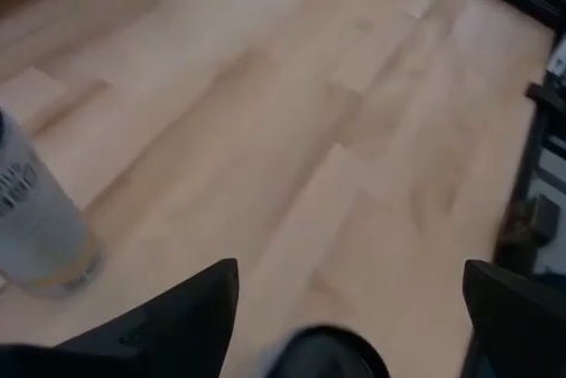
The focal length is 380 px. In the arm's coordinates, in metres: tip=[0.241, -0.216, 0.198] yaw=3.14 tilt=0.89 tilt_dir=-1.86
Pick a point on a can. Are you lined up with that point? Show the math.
Can: pixel (18, 226)
Going straight down, the gripper lands at: (248, 363)
Offset right in the picture ≈ -0.132 m
Offset up in the picture ≈ 0.046 m
Picture right, in the arm's axes = (cos(yaw), sin(yaw)) = (cos(3.14), sin(3.14)) = (-1.000, 0.002)
Picture up, in the arm's axes = (-sin(yaw), cos(yaw)) = (-0.002, -1.000)
Move = offset right * picture right + offset up * picture up = -0.132 * (-1.000, 0.002) + 0.046 * (-0.002, -1.000) = (0.132, -0.046) m
Target = tip + move = (0.241, -0.216) + (0.132, -0.046) = (0.373, -0.262) m
Length of the move = sqrt(0.132^2 + (-0.046)^2) = 0.140 m
Lined up (within 0.02 m)? 0.140 >= 0.02, so no
